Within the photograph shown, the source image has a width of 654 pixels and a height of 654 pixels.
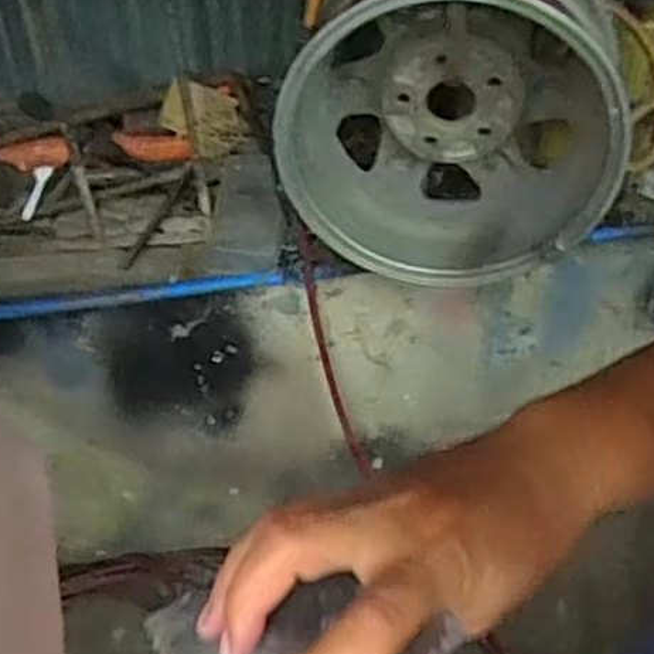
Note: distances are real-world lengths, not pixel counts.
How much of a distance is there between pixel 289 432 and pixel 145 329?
33.6cm

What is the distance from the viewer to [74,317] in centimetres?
127.4

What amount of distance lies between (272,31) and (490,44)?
502mm

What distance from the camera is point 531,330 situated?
4.533 feet

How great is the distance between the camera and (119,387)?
1.396 m

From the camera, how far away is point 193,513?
1.701 metres

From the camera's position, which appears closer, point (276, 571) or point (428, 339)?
point (276, 571)

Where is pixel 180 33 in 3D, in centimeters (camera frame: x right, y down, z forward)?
(-23.3, -46.8, 139.1)

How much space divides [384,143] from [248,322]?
1.090ft

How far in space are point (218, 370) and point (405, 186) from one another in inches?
16.59

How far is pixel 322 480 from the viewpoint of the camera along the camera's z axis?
5.128ft

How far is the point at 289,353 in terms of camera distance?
1.365 metres

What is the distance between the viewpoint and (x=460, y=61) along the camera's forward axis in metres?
1.033

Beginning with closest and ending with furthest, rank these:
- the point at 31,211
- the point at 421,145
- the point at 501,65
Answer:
the point at 501,65 → the point at 421,145 → the point at 31,211

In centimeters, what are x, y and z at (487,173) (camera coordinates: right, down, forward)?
(21.2, -20.3, 115.9)

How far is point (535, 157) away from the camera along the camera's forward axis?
1151 mm

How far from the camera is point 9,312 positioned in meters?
1.205

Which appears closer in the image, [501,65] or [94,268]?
[501,65]

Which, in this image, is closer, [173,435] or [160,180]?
[160,180]

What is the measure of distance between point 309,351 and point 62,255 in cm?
39.5

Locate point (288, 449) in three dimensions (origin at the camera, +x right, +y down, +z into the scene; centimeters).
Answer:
(-6.8, 21.3, 152.7)

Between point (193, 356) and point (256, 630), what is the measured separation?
1047mm

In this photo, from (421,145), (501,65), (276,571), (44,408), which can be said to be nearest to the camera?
(276,571)
